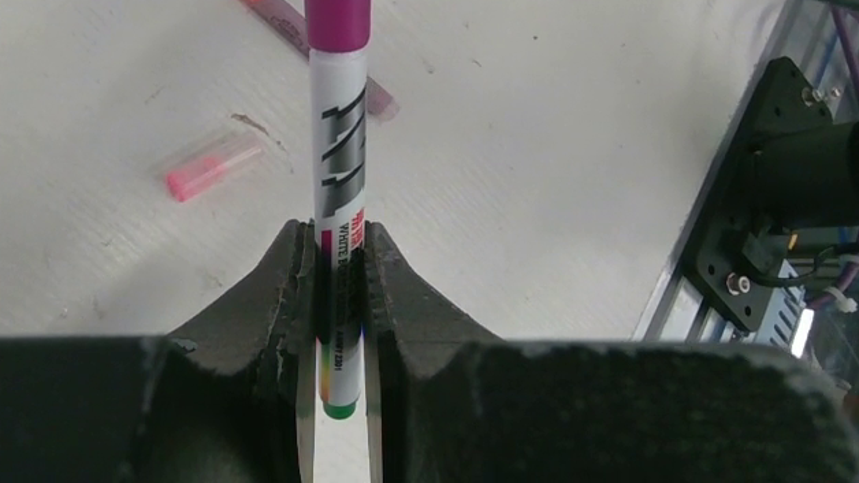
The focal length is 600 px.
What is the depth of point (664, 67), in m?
0.373
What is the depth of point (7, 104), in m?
0.211
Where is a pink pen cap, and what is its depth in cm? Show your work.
Position in the image: (237, 148)
Opposite edges: (170, 190), (256, 137)
Apparent size = √((256 − 170)² + (190 − 137)²) = 101 px
True size ≈ 4.1 cm
Depth = focal length × true size ÷ apparent size = 600 × 4.1 ÷ 101 = 24.4 cm
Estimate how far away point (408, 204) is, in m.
0.275
